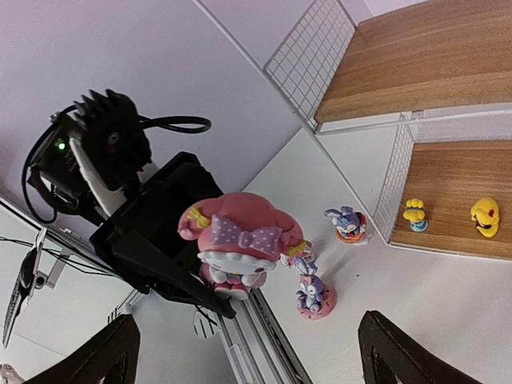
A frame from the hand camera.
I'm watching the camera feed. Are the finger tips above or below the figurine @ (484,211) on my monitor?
below
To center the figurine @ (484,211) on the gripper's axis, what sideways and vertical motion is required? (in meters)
right 0.271 m, down 0.036 m
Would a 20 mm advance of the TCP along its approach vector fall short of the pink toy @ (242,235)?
yes
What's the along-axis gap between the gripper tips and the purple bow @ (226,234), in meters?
0.032 m
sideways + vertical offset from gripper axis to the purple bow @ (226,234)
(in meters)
left 0.009 m, up 0.024 m
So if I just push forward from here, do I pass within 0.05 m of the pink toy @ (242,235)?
yes
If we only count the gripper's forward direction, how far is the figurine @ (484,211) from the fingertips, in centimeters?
13.8 cm
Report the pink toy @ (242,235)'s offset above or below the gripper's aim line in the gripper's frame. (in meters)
up 0.023 m
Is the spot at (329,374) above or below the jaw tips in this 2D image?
below
